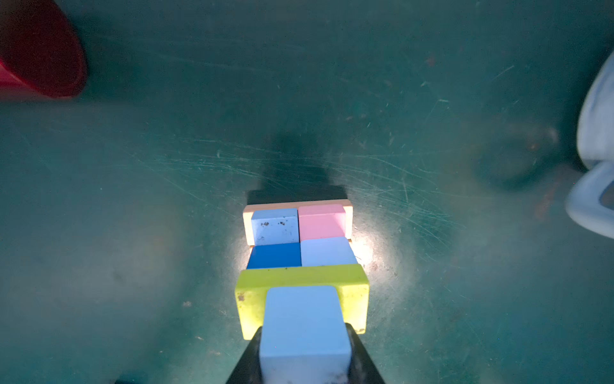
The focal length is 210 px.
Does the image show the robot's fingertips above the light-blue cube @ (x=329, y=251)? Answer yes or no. no
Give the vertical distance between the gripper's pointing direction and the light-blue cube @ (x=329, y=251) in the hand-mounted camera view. 1.3 centimeters up
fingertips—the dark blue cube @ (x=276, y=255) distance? 4.4 centimeters
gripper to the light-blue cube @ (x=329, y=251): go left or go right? right
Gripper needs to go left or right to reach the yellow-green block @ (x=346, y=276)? right
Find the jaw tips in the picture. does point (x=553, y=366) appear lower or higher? lower
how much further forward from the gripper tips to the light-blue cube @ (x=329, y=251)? 4.0 centimeters
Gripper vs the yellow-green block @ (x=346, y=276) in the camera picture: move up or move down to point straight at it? up
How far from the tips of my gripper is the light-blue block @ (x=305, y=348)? 2.4 centimeters
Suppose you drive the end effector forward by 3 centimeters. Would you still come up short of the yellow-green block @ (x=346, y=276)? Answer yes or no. no
